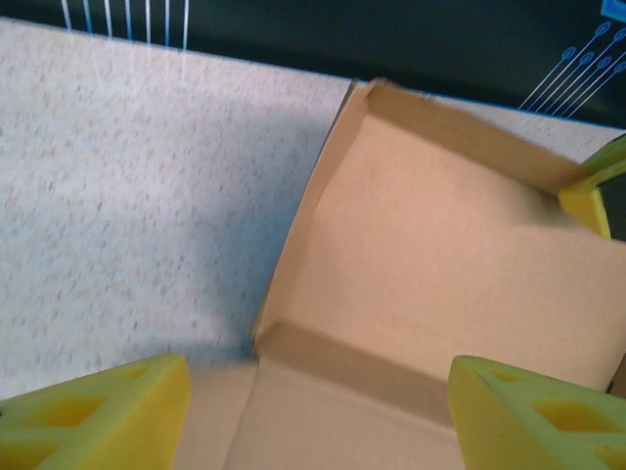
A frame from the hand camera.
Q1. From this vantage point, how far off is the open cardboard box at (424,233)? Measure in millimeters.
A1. 264

